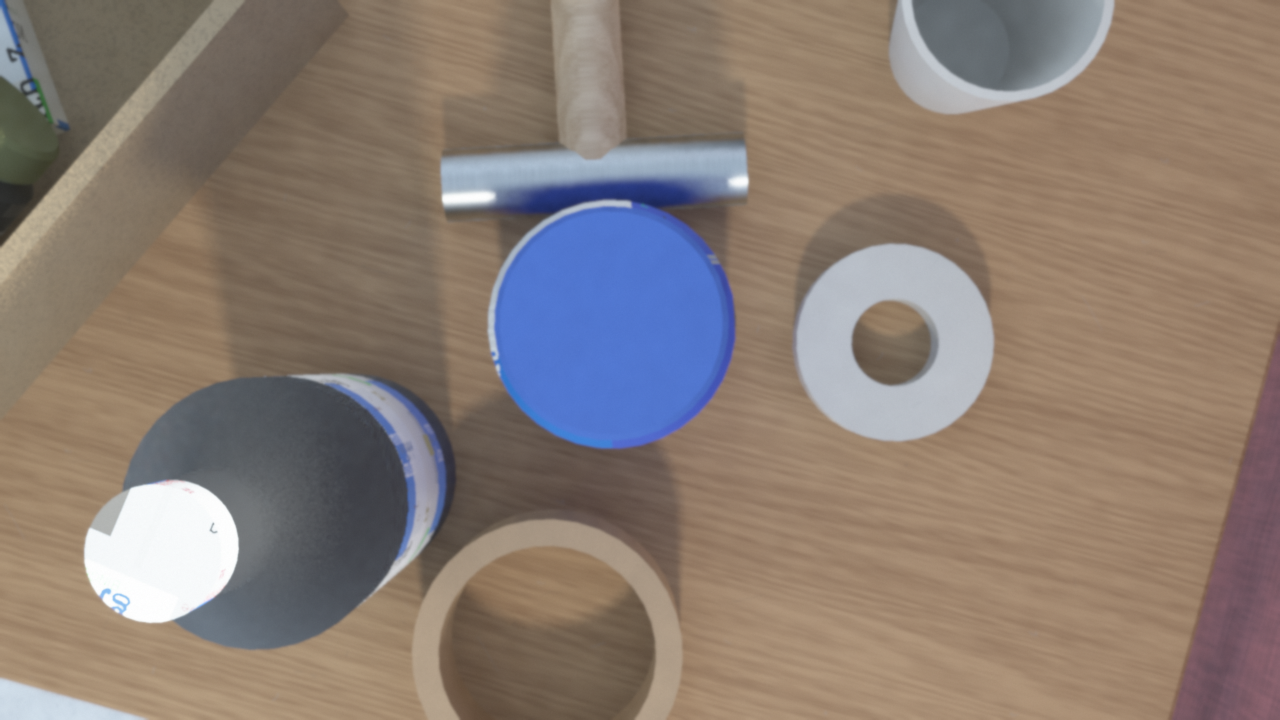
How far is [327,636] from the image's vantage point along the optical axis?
728mm

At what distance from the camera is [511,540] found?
680 millimetres

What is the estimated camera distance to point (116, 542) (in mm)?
427

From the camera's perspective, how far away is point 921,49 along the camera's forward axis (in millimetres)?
617

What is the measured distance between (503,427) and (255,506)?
0.26 metres

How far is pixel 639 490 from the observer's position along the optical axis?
72.8 cm

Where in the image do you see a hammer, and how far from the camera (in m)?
(592, 143), 0.703 m

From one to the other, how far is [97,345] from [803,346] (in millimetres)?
263

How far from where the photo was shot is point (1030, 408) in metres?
0.73

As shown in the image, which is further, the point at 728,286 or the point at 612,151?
the point at 612,151

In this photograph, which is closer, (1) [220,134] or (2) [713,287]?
(2) [713,287]

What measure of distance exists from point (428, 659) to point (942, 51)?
0.954 ft

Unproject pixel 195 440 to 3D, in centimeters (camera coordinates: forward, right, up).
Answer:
(50.8, -11.6, -2.1)

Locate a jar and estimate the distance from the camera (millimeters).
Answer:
(612, 324), 629 millimeters

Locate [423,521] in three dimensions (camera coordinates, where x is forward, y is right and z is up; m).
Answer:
(0.627, -0.070, -0.052)

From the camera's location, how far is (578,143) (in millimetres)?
704

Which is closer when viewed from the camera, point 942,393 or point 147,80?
point 147,80

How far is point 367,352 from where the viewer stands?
0.73 m

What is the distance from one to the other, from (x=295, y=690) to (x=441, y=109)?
0.22 meters
